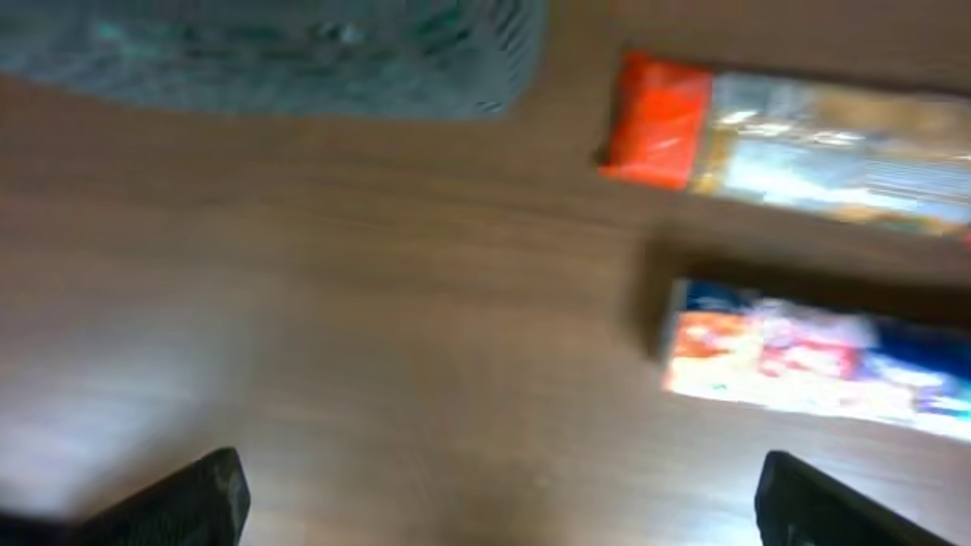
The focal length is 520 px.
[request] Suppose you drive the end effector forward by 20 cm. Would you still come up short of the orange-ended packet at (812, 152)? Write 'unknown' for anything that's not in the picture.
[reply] yes
